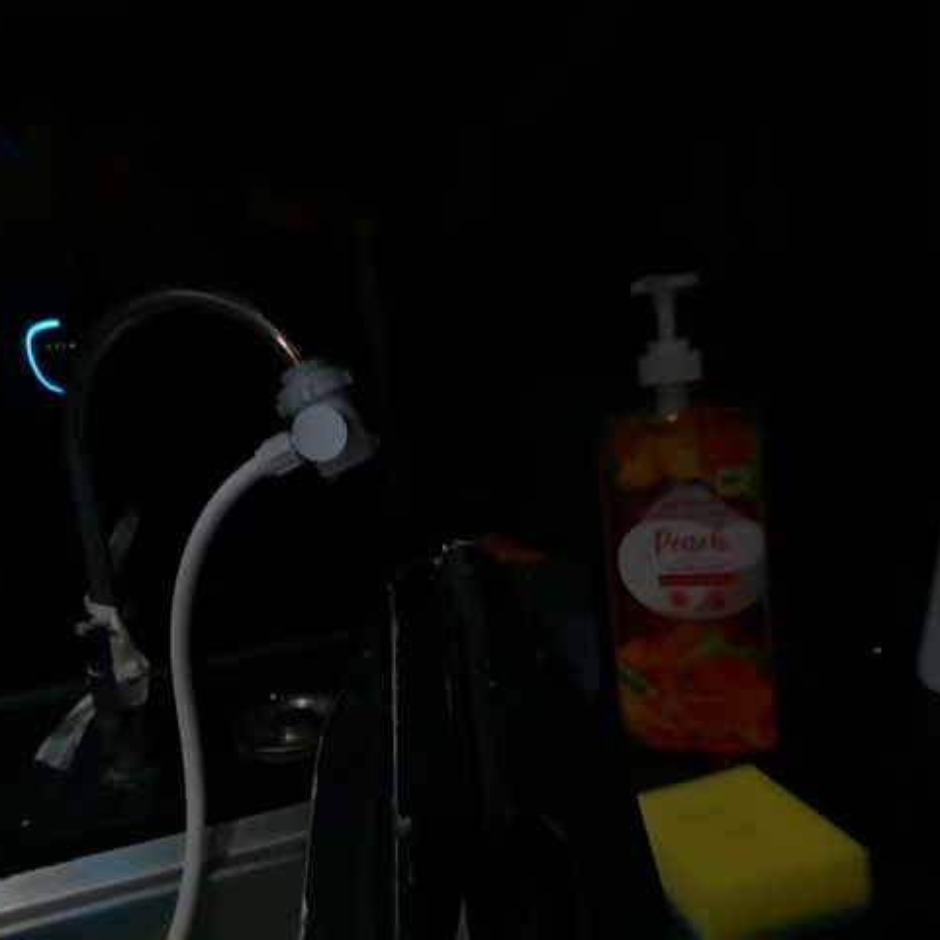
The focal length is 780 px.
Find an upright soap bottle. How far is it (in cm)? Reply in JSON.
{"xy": [690, 566], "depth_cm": 43.3}
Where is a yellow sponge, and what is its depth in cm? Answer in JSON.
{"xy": [752, 843], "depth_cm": 33.2}
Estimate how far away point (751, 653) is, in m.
0.433
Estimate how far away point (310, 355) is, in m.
0.427
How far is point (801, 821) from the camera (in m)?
0.339
